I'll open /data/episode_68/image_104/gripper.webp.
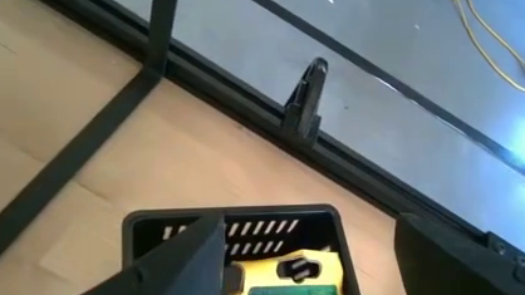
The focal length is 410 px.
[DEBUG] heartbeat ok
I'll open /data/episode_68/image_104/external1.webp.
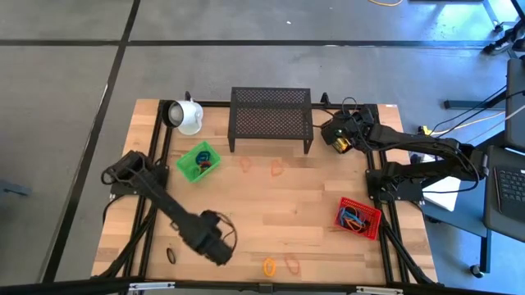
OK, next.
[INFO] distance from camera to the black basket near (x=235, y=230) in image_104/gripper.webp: 21.4 cm.
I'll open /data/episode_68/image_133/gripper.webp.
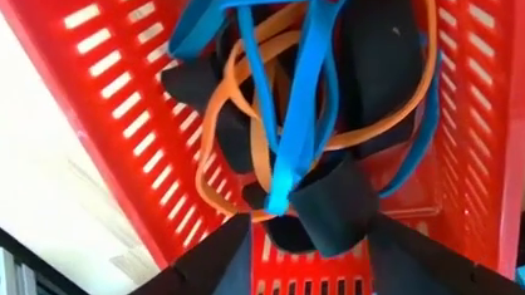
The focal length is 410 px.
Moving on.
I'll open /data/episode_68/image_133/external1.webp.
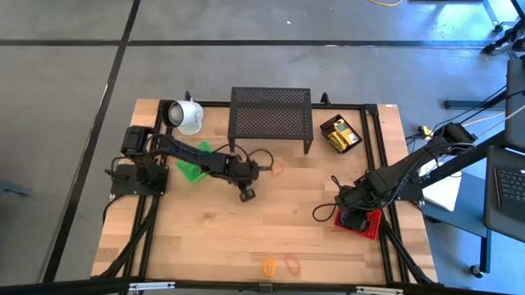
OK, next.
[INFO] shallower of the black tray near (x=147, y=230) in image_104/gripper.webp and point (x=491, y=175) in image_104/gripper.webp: The black tray near (x=147, y=230) in image_104/gripper.webp.
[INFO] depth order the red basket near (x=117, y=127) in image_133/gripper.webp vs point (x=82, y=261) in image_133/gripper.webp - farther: Point (x=82, y=261) in image_133/gripper.webp.
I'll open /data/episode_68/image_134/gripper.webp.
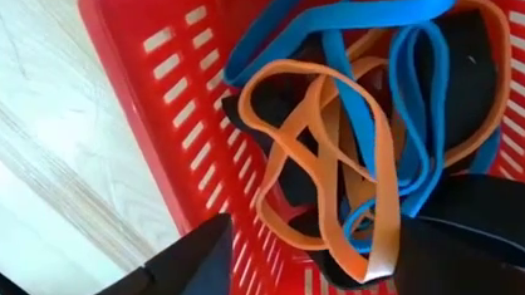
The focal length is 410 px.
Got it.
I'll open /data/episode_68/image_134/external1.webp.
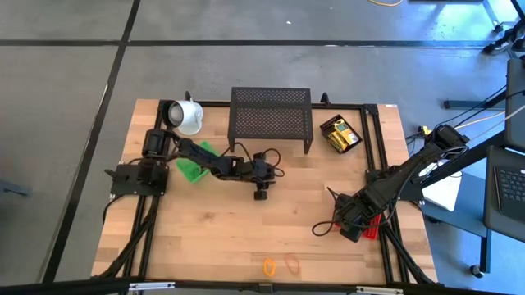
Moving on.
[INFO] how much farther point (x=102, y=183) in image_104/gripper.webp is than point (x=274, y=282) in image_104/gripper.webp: 6.4 cm.
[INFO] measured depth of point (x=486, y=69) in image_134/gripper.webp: 11.7 cm.
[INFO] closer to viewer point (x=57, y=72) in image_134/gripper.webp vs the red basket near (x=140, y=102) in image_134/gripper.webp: The red basket near (x=140, y=102) in image_134/gripper.webp.
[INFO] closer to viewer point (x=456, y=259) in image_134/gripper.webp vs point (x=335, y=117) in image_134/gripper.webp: Point (x=456, y=259) in image_134/gripper.webp.
